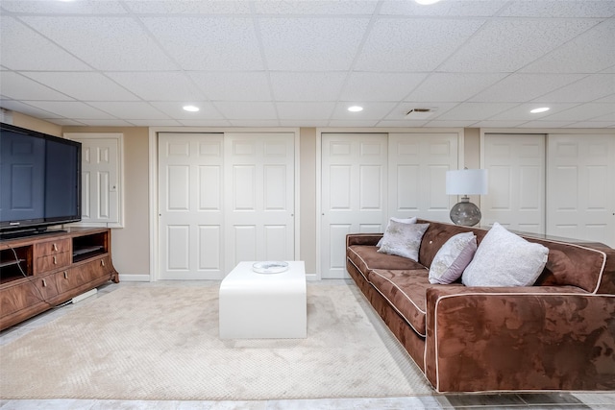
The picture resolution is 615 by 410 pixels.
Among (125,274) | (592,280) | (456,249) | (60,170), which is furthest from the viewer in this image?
(125,274)

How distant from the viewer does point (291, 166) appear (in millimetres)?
3938

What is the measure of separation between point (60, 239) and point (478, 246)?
3.95 m

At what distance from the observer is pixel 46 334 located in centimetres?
230

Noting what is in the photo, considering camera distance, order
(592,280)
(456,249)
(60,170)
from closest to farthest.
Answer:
(592,280) → (456,249) → (60,170)

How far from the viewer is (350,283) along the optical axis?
12.3 feet

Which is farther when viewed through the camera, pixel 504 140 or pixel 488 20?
pixel 504 140

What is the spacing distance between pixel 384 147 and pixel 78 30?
341 centimetres

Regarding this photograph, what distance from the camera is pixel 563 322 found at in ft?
4.39

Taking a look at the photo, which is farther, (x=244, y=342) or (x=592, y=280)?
(x=244, y=342)

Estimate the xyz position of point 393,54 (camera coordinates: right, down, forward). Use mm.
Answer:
(583, -1023, 1880)

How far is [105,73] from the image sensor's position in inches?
84.9

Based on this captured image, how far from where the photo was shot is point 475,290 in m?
1.39

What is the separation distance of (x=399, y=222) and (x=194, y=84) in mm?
2648

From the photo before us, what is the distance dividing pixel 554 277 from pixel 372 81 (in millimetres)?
1827

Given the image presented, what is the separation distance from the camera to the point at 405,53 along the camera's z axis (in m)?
1.86

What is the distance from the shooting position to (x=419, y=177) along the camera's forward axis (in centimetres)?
397

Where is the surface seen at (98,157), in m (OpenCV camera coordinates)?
(-2.87, -0.65, 3.81)

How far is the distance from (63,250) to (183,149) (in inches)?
70.7

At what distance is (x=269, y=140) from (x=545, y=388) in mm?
3571

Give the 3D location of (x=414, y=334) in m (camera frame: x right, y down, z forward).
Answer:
(0.62, 0.75, 1.60)

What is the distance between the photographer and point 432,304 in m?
1.37

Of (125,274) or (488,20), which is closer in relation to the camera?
(488,20)
